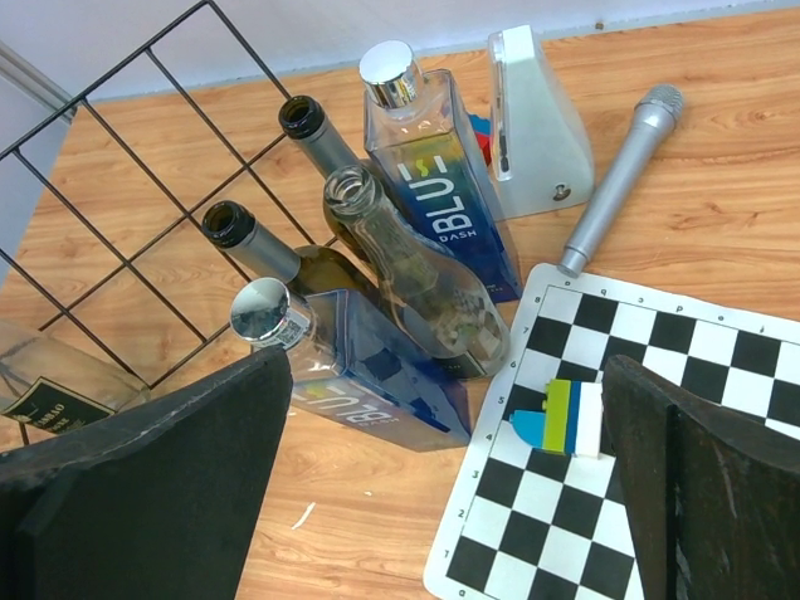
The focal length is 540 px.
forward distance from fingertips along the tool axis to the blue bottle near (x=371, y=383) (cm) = 8
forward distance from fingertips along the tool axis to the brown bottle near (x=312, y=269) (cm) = 18
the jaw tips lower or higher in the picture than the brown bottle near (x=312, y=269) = lower
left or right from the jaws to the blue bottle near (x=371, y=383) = left
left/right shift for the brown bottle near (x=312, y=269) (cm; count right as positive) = -10
